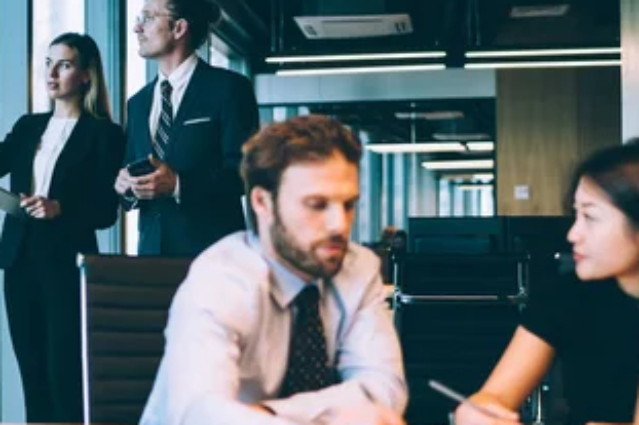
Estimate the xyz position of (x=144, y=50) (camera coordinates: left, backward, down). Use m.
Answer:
(0.58, -3.50, -0.54)

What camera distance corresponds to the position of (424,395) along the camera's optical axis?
501 centimetres

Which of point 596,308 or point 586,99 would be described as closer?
point 596,308

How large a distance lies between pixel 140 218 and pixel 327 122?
162cm

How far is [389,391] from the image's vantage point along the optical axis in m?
1.90

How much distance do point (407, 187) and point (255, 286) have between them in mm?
20409

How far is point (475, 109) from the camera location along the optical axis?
13449 millimetres

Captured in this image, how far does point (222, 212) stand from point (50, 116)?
68 centimetres

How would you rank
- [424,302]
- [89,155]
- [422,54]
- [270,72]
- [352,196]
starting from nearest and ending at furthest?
1. [352,196]
2. [89,155]
3. [424,302]
4. [422,54]
5. [270,72]

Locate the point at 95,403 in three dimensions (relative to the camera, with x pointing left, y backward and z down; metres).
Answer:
(0.46, -2.16, 0.40)

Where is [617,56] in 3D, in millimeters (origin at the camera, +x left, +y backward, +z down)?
(-2578, -9585, -1361)

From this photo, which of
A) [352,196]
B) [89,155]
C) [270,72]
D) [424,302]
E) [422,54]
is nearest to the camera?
[352,196]

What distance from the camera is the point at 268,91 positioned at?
12.6m

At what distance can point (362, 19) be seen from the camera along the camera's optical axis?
28.2ft

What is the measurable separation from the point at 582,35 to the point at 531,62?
2265mm

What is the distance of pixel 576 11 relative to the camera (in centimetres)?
1152

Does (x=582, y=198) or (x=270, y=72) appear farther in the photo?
(x=270, y=72)

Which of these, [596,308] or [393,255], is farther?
[393,255]

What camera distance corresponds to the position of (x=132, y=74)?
6844 mm

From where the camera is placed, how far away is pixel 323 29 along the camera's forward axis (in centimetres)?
899

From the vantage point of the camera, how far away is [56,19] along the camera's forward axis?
18.0 ft

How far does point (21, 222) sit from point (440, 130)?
584 inches

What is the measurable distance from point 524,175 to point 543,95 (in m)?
0.88
